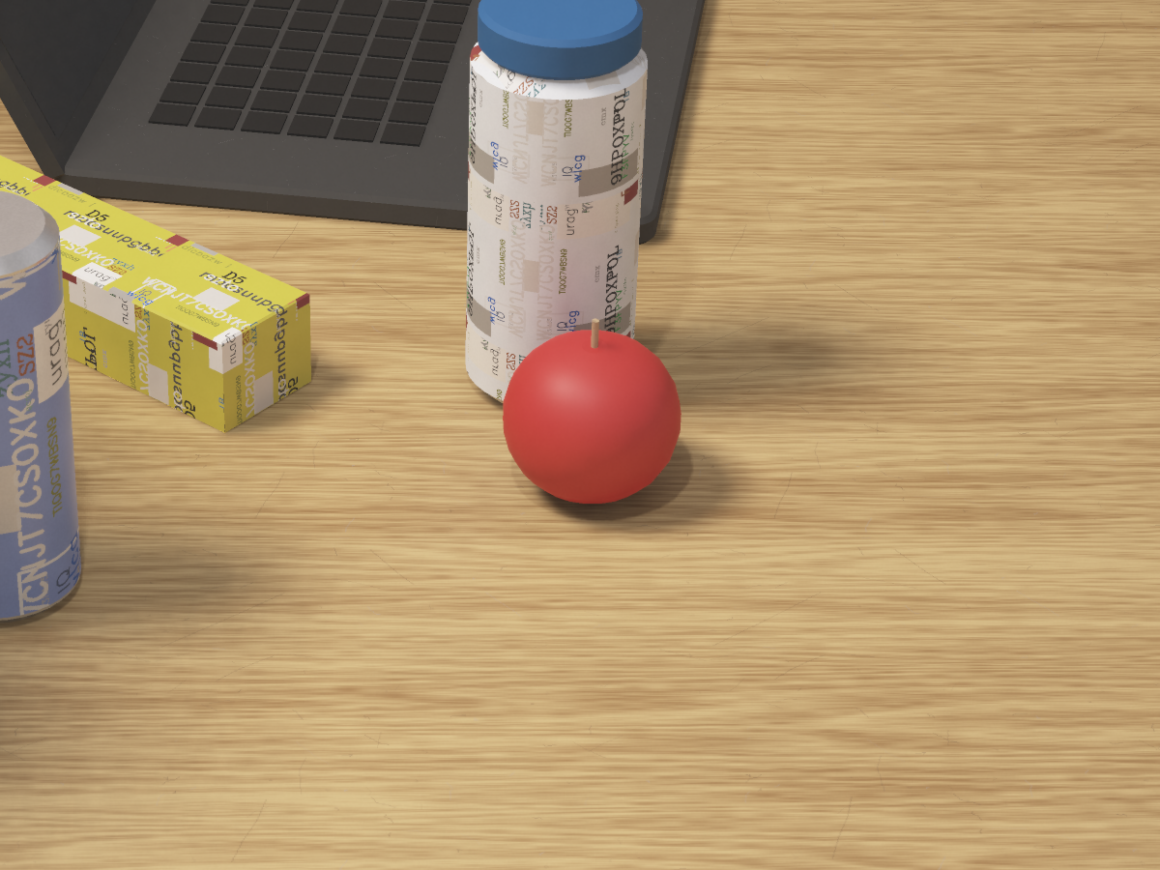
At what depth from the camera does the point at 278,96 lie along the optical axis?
130.8 centimetres

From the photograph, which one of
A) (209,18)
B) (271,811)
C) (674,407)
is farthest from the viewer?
(209,18)

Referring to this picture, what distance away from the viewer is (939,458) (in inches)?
44.09

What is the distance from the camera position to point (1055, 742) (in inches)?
38.87

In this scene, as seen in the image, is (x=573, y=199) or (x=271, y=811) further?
(x=573, y=199)

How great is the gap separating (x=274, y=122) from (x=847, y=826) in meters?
0.464

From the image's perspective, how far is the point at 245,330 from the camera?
3.628ft

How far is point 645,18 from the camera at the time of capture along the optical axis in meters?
1.383

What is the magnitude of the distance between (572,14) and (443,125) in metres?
0.230

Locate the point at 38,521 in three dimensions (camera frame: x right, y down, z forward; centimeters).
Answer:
(-17.1, 2.7, 100.2)

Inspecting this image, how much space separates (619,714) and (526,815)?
0.057m

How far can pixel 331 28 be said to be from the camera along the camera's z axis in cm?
136.5

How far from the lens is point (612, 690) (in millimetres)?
1002

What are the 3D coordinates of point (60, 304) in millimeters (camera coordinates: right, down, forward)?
(-160, -40, 978)

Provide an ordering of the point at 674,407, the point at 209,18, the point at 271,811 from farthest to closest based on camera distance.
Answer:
the point at 209,18, the point at 674,407, the point at 271,811

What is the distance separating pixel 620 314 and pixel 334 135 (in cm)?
21.1

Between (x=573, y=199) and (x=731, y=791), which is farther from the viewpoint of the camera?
(x=573, y=199)

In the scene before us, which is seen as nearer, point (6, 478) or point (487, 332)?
point (6, 478)

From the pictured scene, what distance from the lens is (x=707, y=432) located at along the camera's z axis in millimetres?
1129

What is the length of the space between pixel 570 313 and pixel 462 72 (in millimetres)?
256

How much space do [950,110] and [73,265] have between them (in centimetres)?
40.4

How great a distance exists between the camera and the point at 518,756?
38.31 inches

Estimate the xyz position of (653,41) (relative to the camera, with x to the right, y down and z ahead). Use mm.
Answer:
(32, -169, 1365)
